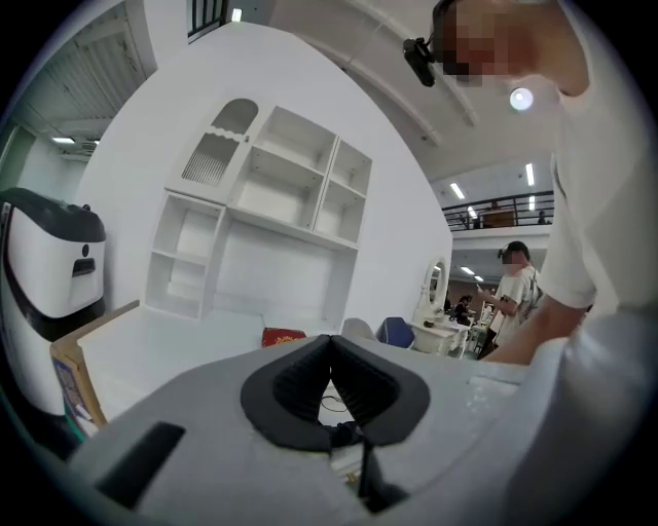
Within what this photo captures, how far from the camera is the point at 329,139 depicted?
834mm

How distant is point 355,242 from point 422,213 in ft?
4.21

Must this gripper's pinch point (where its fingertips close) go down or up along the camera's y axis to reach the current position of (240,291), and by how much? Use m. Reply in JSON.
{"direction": "down", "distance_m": 0.123}

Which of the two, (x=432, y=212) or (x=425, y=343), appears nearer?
(x=425, y=343)

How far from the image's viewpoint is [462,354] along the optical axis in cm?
151.2

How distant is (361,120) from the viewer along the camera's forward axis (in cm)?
118.8

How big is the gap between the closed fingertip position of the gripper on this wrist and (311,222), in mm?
706

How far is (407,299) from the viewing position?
5.069 ft

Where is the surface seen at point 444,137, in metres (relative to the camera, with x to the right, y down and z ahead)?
(3.880, -4.192, 3.692)

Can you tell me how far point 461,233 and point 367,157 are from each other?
449.5 cm

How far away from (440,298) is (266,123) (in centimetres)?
271.4

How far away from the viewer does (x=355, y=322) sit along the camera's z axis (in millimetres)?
1176

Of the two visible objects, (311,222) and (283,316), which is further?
(283,316)

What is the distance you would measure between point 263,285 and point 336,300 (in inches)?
17.83

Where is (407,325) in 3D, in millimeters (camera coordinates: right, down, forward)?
(844, 702, 1516)

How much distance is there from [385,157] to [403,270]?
114.9cm

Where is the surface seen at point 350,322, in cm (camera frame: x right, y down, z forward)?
(15.6, 47.6, 114.8)

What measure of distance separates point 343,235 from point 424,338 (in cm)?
132.9

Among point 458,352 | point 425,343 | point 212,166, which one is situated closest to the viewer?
point 212,166

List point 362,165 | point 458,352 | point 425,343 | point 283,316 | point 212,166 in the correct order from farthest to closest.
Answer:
point 458,352 → point 425,343 → point 362,165 → point 283,316 → point 212,166

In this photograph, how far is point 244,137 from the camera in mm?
552

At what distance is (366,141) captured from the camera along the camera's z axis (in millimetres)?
1211

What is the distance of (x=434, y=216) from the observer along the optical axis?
1807 mm

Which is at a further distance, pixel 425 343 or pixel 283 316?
pixel 425 343

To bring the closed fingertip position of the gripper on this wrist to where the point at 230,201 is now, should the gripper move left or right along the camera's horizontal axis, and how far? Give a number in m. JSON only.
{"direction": "left", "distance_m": 0.459}

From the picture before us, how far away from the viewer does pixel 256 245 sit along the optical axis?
33.71 inches

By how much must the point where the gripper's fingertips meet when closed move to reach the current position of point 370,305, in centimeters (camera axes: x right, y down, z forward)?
(34.0, 33.2, 116.6)
